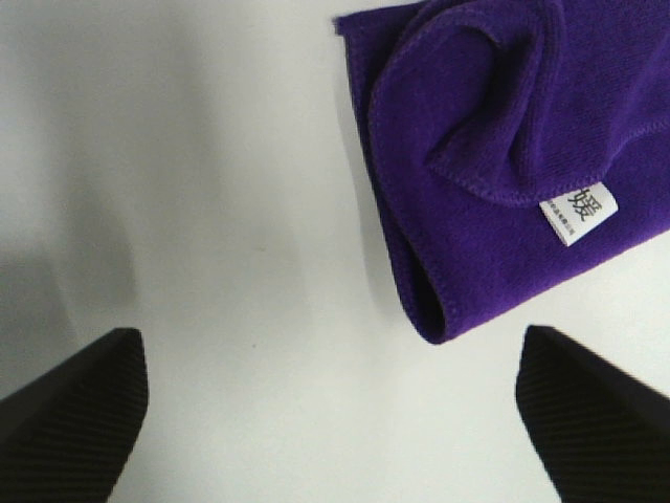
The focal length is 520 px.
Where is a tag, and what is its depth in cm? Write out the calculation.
Location: (578, 210)
Edge pixels: (569, 192), (594, 229)
Size in the image = sqrt((594 - 569)^2 + (229 - 192)^2) = 45 px
Physical size: about 2.0 cm
Distance from the camera = focal length * physical size / size in the image = 520 * 2.0 / 45 = 23.1 cm
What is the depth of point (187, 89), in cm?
16.9
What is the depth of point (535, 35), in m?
0.199
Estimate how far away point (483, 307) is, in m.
0.196
